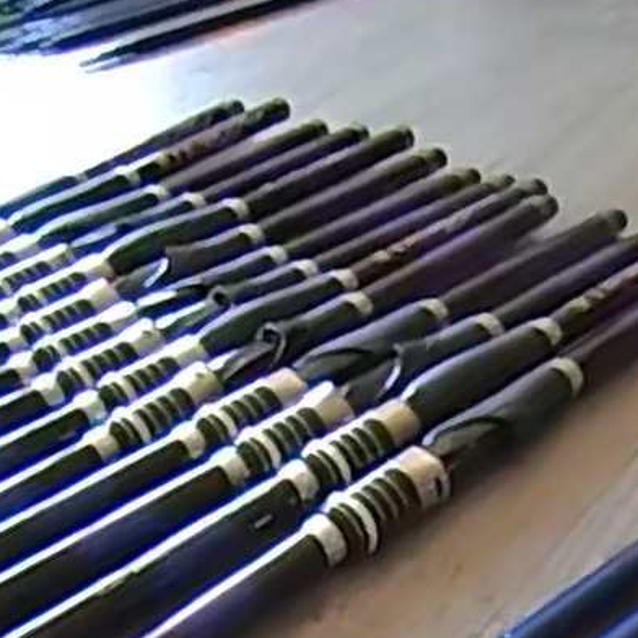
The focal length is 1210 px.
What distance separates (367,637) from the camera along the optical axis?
48.0 centimetres

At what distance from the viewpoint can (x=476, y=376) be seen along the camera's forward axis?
0.604 meters

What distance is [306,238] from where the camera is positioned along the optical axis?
75.2 cm

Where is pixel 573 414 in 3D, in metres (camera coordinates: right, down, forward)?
(0.127, 0.048, 0.614)

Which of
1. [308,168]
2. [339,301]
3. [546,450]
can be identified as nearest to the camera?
[546,450]

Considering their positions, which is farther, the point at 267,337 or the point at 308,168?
the point at 308,168

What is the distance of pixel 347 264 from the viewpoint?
27.85 inches

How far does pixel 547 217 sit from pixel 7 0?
30.14 inches

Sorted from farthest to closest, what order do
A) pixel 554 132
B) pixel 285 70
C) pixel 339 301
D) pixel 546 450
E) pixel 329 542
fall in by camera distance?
pixel 285 70 → pixel 554 132 → pixel 339 301 → pixel 546 450 → pixel 329 542

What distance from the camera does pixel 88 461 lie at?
21.96 inches

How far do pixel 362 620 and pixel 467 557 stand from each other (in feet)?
0.199

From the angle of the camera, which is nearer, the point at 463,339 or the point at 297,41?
the point at 463,339

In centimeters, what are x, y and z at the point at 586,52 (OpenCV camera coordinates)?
(24.5, -24.3, 114.6)

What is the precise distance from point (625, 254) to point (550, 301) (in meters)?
0.079

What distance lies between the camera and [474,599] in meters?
0.500

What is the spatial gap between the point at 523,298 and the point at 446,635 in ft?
0.819

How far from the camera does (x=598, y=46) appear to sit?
1164 mm

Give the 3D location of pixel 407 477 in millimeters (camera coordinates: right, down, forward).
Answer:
(39, 70, 532)

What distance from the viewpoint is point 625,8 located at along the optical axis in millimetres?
1275

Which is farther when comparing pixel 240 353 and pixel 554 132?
pixel 554 132

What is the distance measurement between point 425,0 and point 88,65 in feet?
1.241

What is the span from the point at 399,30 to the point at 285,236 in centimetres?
51.8

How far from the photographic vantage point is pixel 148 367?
2.023 feet
